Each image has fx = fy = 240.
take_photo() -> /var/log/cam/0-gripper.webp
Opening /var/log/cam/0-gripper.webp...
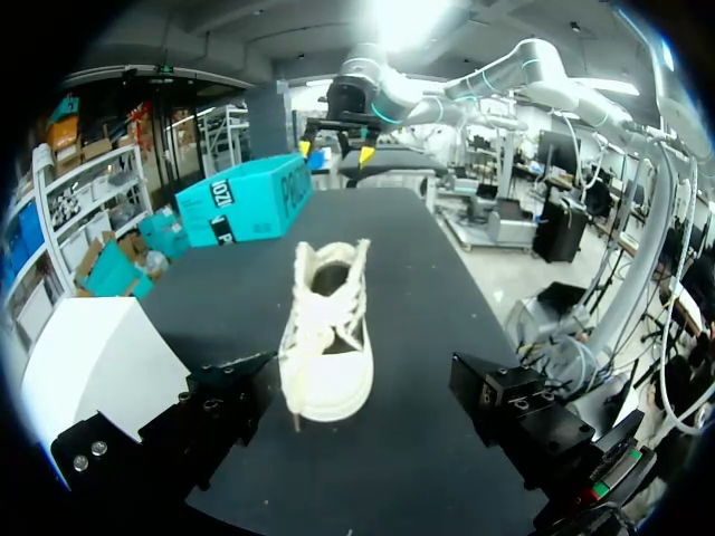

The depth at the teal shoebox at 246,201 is 18.1 in.
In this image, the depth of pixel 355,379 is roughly 8.0 in.
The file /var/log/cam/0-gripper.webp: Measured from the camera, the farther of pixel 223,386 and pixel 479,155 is pixel 479,155.
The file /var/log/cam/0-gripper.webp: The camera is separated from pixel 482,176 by 132.9 in.
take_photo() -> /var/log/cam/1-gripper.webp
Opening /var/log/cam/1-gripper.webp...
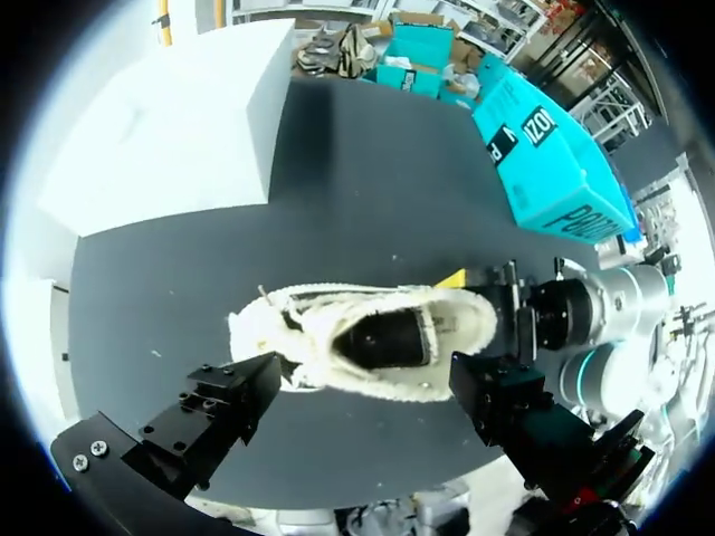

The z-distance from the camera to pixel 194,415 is 1.9 in.
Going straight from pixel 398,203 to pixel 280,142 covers 7.3 in.
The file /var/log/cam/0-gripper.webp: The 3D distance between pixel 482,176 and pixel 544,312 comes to 130.6 in.
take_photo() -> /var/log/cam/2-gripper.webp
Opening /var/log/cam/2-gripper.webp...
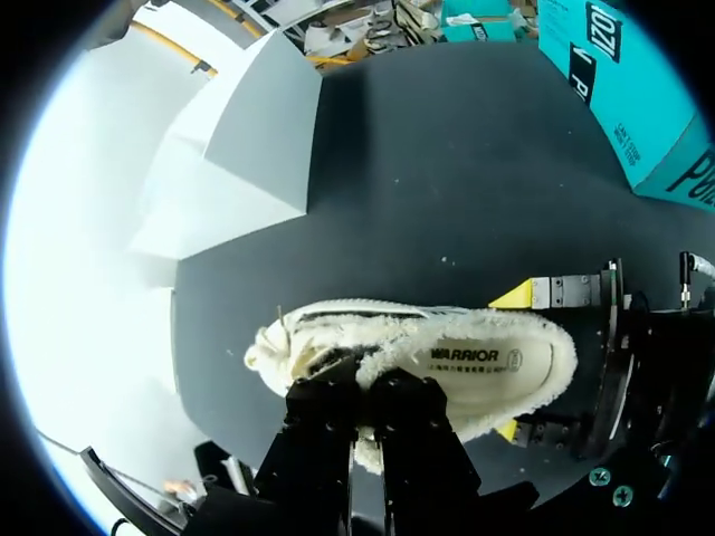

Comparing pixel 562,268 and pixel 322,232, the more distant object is pixel 322,232.
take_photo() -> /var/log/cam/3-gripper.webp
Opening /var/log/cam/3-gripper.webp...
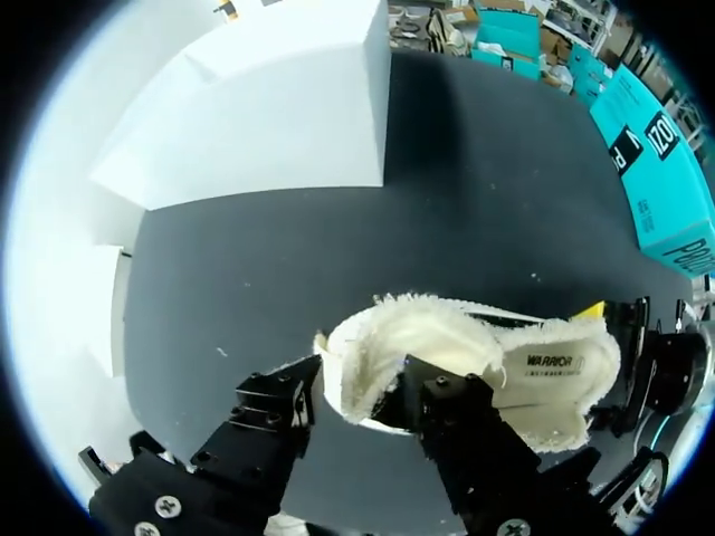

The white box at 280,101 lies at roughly 4.0 in from the camera.
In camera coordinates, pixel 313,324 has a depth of 7.5 in.
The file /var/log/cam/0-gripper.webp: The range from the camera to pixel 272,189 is 17.9 in.
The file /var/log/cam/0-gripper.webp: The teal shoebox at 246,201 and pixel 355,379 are 17.4 in apart.
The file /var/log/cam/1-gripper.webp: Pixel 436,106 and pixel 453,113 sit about 1.6 in from each other.
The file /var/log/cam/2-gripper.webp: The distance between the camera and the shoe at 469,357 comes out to 5.7 in.
